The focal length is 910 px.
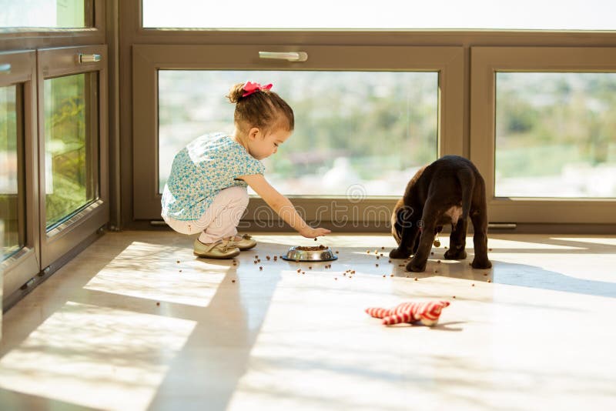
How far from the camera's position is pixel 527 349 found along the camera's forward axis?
2.21 m

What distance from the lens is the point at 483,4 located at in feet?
12.9

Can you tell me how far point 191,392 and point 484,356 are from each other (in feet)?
2.32

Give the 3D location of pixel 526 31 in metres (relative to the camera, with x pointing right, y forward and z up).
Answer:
(0.94, 3.91, 0.74)

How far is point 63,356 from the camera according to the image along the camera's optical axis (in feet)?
7.00

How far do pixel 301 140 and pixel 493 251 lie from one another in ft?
3.24

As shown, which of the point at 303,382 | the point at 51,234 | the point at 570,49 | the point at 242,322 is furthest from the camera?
the point at 570,49

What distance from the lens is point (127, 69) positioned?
13.0ft

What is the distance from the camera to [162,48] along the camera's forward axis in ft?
12.9

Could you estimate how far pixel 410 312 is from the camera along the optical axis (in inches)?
94.6

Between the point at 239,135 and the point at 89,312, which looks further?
the point at 239,135

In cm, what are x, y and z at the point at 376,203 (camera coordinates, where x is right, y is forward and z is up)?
(30, 399, 1)

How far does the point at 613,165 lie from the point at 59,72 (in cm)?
238

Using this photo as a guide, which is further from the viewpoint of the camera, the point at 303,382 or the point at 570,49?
the point at 570,49

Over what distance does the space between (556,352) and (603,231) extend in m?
1.93

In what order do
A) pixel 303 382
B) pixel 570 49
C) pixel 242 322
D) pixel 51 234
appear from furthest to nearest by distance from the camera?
1. pixel 570 49
2. pixel 51 234
3. pixel 242 322
4. pixel 303 382

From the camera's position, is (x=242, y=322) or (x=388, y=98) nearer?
(x=242, y=322)

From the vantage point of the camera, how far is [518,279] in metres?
3.02

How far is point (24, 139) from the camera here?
9.09 feet

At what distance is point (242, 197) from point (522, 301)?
120cm

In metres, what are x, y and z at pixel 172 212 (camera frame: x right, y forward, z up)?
(-0.52, 3.48, -0.03)

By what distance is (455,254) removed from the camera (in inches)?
133

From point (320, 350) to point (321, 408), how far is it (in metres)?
0.40
